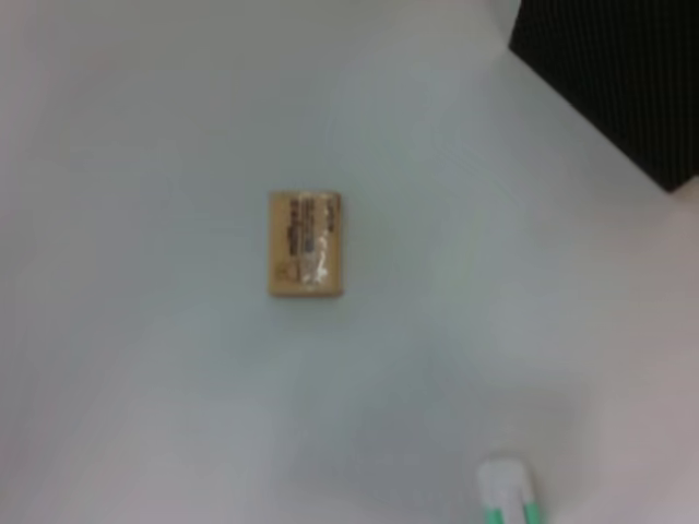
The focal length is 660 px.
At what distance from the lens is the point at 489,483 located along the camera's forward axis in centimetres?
19.8

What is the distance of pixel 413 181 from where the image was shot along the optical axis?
217 millimetres

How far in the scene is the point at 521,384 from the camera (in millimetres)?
204

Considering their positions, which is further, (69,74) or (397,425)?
(69,74)

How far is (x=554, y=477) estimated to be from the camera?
19.9cm

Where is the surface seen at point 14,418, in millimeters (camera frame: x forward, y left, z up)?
(214, 110, -50)

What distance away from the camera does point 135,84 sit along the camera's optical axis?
230 millimetres

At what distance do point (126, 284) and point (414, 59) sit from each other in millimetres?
122

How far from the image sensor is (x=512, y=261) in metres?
0.211

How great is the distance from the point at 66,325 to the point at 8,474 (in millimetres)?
49

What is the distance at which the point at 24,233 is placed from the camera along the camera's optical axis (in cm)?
22.4

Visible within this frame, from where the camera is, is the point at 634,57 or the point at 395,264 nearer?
the point at 634,57

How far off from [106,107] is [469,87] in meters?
0.124

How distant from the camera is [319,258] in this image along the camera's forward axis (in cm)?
20.4

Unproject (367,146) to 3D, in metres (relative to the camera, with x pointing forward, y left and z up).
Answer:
(0.220, -0.004, 0.039)

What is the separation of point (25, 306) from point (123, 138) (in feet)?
0.212

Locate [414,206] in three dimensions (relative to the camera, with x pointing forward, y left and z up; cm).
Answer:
(21.6, -1.9, 1.9)

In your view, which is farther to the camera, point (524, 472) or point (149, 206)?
point (149, 206)

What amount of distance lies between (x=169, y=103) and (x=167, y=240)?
0.158ft

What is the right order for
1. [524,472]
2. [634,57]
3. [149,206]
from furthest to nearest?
[149,206]
[524,472]
[634,57]

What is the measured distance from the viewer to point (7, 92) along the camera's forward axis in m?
0.233

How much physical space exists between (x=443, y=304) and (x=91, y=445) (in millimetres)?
120

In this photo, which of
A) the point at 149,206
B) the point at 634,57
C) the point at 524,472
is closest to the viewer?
the point at 634,57
